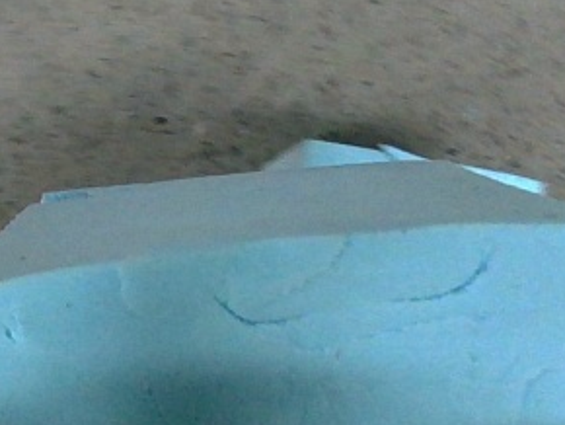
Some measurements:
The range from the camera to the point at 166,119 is 239 millimeters.
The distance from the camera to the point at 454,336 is 69 millimeters.
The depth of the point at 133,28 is 239 millimeters.
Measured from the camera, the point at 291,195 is 84 millimeters away.
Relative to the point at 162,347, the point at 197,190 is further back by 26 millimeters.
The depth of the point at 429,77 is 258 millimeters.
